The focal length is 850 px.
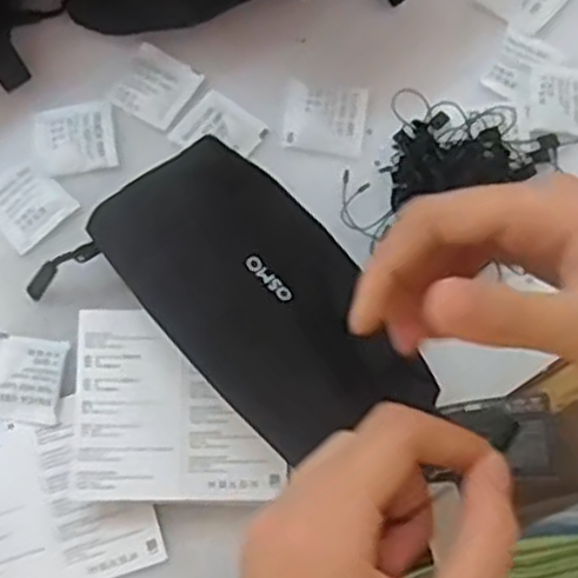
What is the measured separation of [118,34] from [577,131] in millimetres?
254

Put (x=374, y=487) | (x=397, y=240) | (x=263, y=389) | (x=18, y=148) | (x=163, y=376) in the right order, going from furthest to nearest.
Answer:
(x=18, y=148) > (x=163, y=376) > (x=263, y=389) > (x=397, y=240) > (x=374, y=487)

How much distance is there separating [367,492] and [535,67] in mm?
312

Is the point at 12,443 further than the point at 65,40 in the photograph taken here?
No

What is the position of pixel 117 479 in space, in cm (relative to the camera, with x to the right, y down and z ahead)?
(-8.0, 8.9, 39.4)

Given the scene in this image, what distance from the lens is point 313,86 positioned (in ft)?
1.529

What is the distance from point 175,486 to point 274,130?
0.194 meters

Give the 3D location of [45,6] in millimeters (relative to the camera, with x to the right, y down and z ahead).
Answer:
(-134, -155, 464)

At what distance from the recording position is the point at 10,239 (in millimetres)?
435

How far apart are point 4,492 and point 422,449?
238mm

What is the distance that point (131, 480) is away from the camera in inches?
15.55

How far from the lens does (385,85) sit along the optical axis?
471 mm

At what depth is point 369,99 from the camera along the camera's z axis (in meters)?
0.467

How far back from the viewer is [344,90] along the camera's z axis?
465 mm

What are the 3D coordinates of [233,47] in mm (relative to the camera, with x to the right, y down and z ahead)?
(-31, -133, 471)

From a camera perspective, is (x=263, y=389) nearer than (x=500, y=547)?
No

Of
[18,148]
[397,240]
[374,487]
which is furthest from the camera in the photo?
[18,148]

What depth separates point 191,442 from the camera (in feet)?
1.305

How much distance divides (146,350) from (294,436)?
9.0 centimetres

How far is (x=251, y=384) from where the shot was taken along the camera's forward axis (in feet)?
1.211

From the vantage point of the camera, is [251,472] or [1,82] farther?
[1,82]

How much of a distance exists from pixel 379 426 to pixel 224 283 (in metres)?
0.145

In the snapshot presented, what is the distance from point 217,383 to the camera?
0.374m
